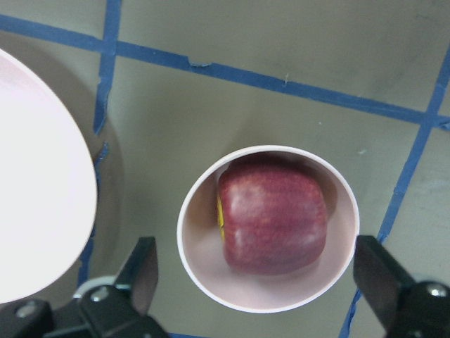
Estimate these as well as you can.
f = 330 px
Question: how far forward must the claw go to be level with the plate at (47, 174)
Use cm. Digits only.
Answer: 8.4

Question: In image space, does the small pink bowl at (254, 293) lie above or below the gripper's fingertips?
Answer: below

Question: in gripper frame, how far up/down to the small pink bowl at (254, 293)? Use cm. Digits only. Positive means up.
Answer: -6.9

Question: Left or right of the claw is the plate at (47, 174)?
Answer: left

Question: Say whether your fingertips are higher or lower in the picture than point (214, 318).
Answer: higher

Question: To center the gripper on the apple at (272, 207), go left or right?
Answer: right

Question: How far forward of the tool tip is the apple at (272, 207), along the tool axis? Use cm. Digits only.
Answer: 4.5

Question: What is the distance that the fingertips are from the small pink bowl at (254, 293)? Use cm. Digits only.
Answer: 9.8

